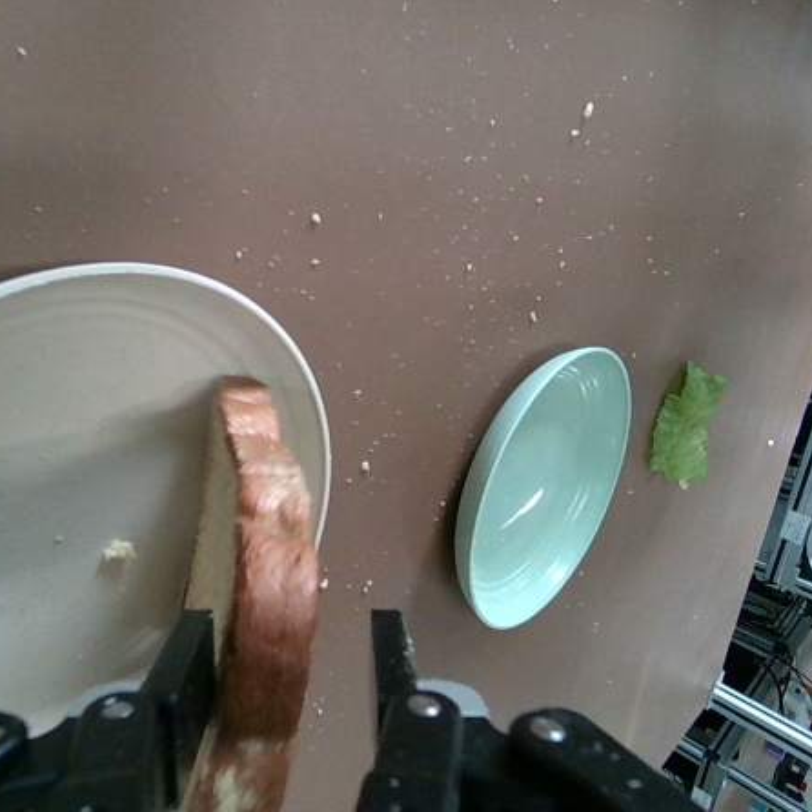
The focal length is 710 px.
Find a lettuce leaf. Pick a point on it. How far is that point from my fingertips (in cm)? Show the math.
Where the fingertips would meet: pixel (291, 649), depth ~ 16.4 cm
Lettuce leaf: pixel (683, 419), depth ~ 68.8 cm
Ahead = object depth - fingertip depth = 68.8 - 16.4 = 52.4 cm
Right of the fingertips ~ 35.1 cm
Down from the fingertips ~ -2.6 cm
Total distance = sqrt(ahead**2 + right**2 + down**2) = sqrt(52.4**2 + 35.1**2 + (-2.6)**2) = 63.1 cm
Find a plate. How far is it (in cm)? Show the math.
Position in the image: (545, 466)
Edge pixels: (486, 623), (592, 347)
Apparent size = sqrt((592 - 486)**2 + (623 - 347)**2) = 296 px
Physical size ~ 19.6 cm
Depth = focal length * physical size / apparent size = 710 * 19.6 / 296 = 47.0 cm
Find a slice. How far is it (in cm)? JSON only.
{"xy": [253, 561], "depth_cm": 15.8}
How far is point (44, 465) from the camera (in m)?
0.219
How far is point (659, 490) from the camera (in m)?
0.737
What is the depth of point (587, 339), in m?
0.502
